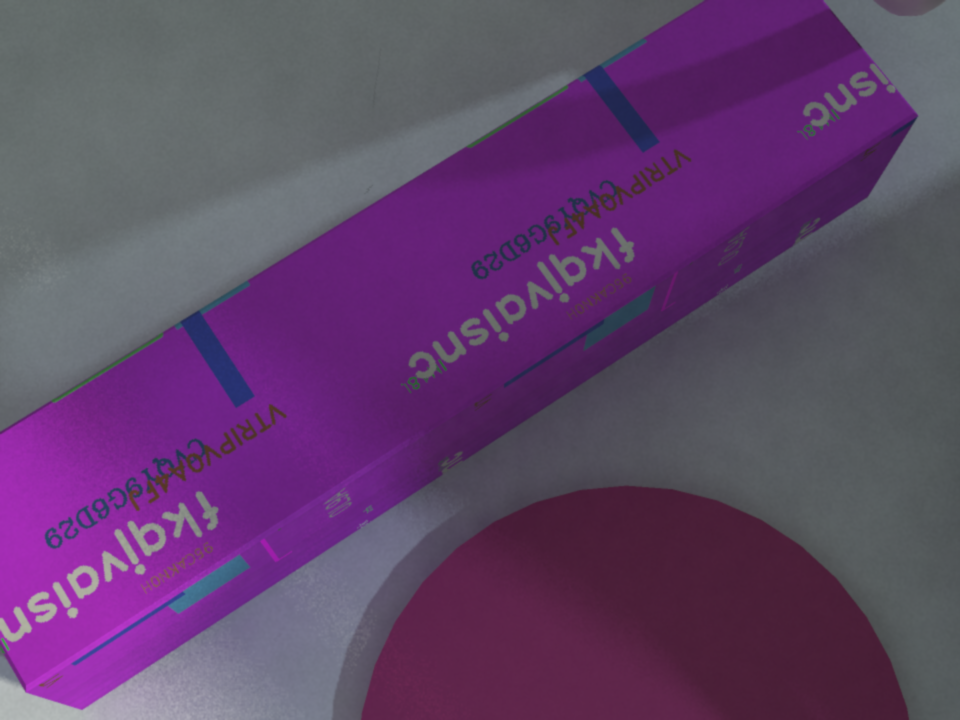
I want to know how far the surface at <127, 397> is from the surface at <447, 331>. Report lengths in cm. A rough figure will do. ~6 cm
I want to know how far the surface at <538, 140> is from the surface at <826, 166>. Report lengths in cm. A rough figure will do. ~5 cm
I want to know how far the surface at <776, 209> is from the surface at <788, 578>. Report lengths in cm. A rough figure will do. ~7 cm
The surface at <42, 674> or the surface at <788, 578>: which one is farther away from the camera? The surface at <788, 578> lies farther out.
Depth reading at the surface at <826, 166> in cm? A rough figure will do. 28 cm from the camera.
